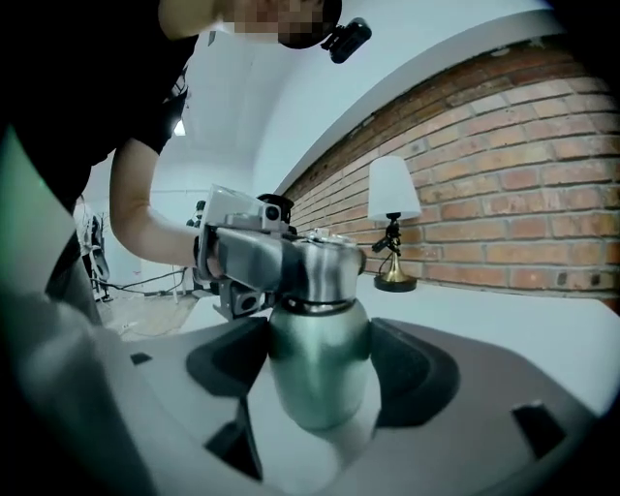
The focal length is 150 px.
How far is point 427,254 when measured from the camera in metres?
0.391

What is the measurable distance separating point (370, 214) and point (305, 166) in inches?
28.82

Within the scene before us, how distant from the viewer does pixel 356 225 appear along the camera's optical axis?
66.3cm

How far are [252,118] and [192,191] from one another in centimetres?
182.2

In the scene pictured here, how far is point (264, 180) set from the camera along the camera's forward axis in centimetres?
172.7

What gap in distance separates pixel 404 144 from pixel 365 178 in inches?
8.45

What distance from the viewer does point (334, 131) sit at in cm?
58.8

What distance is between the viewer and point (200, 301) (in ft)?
1.094

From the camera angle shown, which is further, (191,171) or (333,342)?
(191,171)

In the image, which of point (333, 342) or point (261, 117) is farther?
point (261, 117)

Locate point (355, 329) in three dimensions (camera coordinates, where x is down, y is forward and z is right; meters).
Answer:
(0.047, 0.075, 0.023)

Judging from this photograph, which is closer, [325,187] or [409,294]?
[409,294]

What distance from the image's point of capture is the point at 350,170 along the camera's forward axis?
669 millimetres

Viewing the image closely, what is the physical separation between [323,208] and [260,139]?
232.7 cm

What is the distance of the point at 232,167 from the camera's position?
8.724 feet

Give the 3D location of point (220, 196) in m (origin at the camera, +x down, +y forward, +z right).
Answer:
(-0.052, 0.129, -0.096)

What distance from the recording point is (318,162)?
36.07 inches
